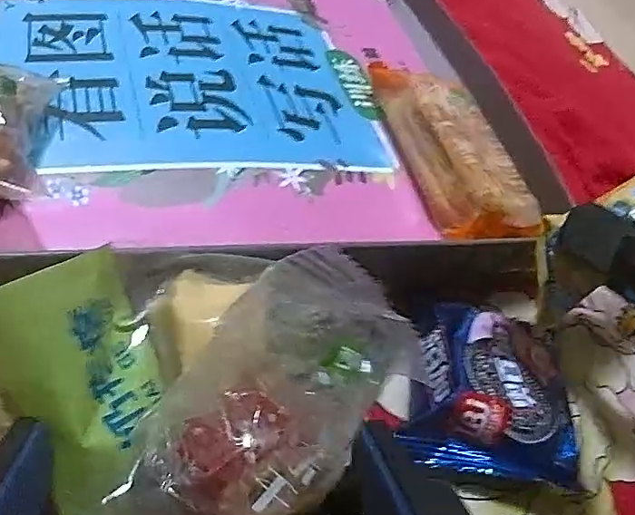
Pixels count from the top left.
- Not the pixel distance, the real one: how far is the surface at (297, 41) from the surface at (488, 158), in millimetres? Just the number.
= 113
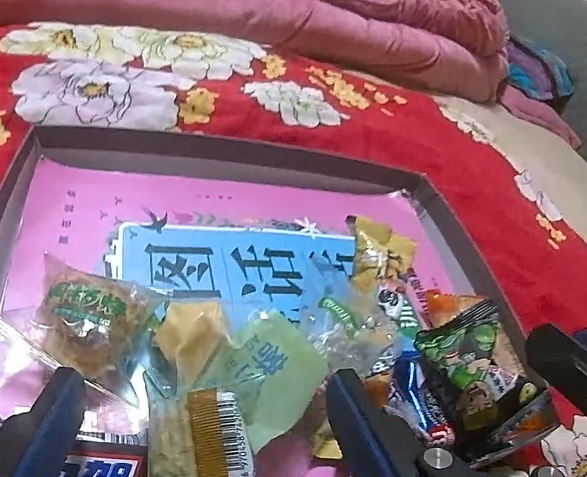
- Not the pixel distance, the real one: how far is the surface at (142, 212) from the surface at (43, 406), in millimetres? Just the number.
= 170
